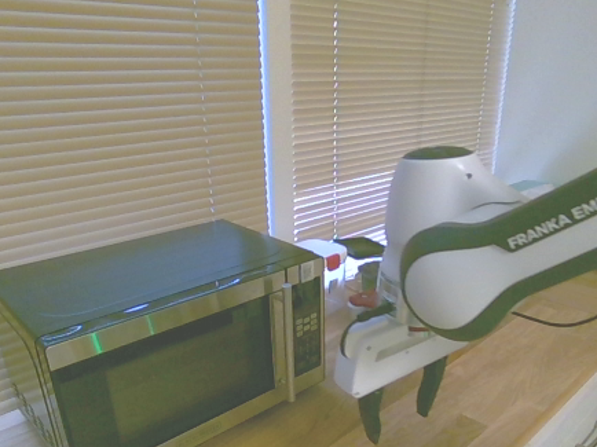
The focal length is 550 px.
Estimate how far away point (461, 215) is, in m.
0.515
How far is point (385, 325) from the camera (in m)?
0.581
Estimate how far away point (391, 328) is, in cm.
57.7
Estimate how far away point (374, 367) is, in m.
0.583
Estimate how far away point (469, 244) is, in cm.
40.9
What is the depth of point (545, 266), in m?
0.383
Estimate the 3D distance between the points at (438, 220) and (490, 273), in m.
0.127
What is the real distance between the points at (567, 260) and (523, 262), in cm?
2.9
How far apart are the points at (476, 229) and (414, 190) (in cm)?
11.8
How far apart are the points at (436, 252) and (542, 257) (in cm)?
7.8
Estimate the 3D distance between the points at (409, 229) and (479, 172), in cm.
8.1
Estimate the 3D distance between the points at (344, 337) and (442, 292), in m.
0.157
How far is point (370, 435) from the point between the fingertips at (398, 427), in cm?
5.1
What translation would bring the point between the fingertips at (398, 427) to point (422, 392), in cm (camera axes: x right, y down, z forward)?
3.2, -4.3, 0.5
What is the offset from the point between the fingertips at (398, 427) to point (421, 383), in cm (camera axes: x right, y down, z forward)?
3.0, -5.5, 0.2
